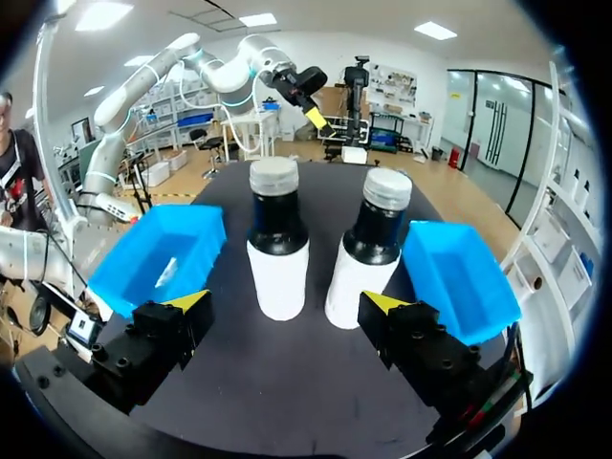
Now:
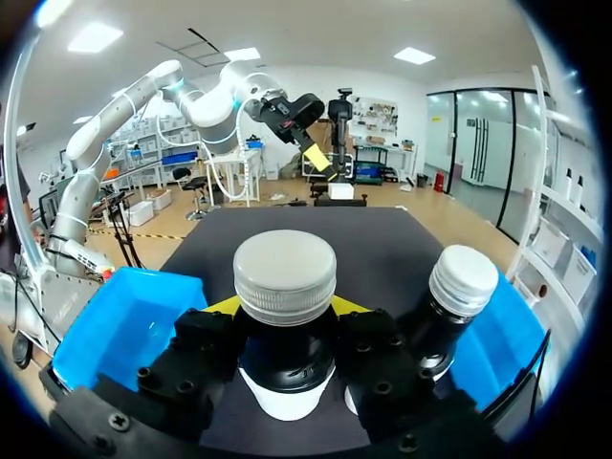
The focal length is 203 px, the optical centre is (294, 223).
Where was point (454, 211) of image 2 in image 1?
[465, 190]
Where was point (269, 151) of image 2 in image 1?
[285, 113]
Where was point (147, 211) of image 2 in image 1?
[163, 172]
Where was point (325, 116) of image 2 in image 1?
[341, 81]
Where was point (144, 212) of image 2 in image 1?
[161, 173]
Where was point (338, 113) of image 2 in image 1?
[354, 79]
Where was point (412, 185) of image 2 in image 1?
[426, 158]
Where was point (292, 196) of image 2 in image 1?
[306, 157]
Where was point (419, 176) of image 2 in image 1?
[434, 149]
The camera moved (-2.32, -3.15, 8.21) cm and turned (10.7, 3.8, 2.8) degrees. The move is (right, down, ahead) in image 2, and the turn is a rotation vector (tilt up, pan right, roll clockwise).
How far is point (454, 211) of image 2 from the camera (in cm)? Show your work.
In image 1: (465, 190)
Lens distortion: too large to triangulate
Depth ~ 257.9 cm
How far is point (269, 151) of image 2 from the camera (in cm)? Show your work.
In image 1: (285, 113)
Lens distortion: too large to triangulate
Depth ~ 400.8 cm
